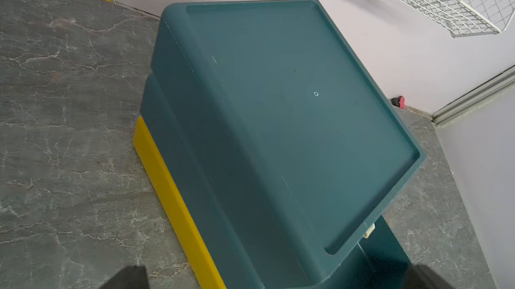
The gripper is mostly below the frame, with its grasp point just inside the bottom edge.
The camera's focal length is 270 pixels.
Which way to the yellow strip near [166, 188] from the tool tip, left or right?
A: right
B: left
B
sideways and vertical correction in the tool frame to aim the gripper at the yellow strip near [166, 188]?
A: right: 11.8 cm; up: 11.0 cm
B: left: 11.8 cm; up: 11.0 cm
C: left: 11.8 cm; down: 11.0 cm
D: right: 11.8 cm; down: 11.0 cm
C
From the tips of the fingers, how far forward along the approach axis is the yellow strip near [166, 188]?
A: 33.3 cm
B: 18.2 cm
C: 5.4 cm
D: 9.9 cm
B
